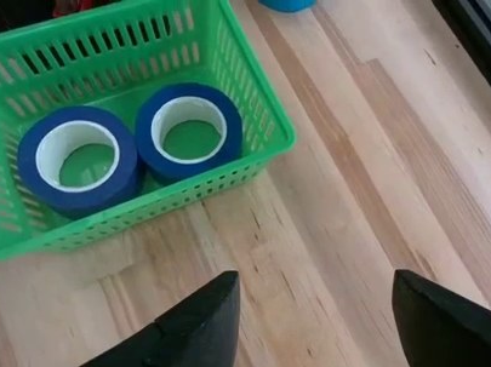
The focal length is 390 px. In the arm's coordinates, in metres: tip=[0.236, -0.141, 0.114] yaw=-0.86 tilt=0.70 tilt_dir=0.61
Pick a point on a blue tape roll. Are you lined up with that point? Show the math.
Blue tape roll: at (76, 126)
Where the gripper would land if it went straight down: (283, 321)
Gap right in the image: about -0.120 m
Gap up in the image: about 0.102 m
Image right, in the arm's axes = (cos(yaw), sin(yaw)) = (cos(-0.86), sin(-0.86)) = (0.652, -0.758)
Image up, in the arm's axes = (-sin(yaw), cos(yaw)) = (0.758, 0.652)
Move = gap right * image right + gap up * image up = -0.120 * (0.652, -0.758) + 0.102 * (0.758, 0.652) = (-0.001, 0.157) m
New position = tip + move = (0.236, -0.141) + (-0.001, 0.157) = (0.235, 0.016) m
Distance to move = sqrt((-0.001)^2 + 0.157^2) = 0.157 m
Lined up (within 0.02 m)? 0.157 >= 0.02, so no
